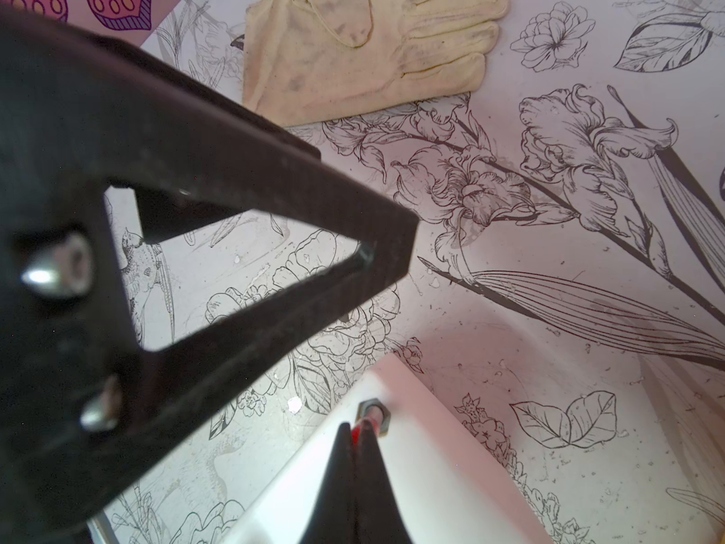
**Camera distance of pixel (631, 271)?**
223mm

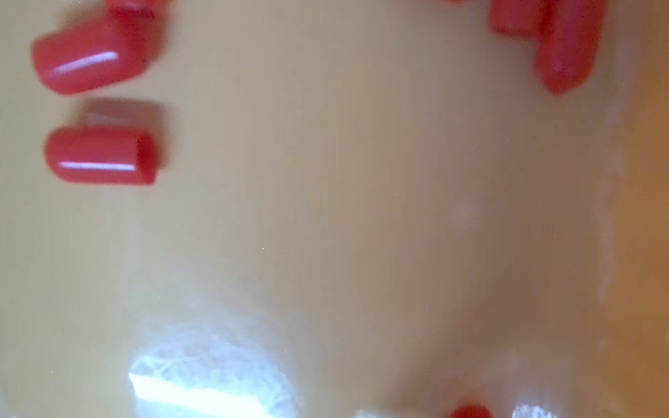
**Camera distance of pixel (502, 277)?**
94mm

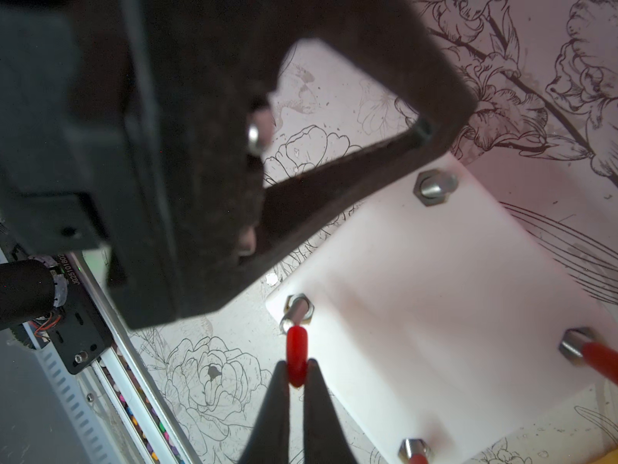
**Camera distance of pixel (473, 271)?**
112mm

